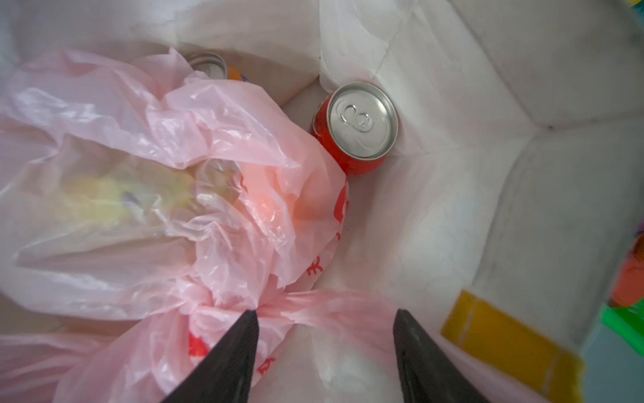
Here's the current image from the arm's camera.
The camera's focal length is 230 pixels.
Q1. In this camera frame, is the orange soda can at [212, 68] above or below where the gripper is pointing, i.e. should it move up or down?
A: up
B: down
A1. A

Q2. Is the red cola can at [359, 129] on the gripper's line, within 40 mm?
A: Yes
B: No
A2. B

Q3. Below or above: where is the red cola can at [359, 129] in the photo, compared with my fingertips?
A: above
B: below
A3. A

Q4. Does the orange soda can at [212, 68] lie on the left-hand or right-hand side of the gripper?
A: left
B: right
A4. A

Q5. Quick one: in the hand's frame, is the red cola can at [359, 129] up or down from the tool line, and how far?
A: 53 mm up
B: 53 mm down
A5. A

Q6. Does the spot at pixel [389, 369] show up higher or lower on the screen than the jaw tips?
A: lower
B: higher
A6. A

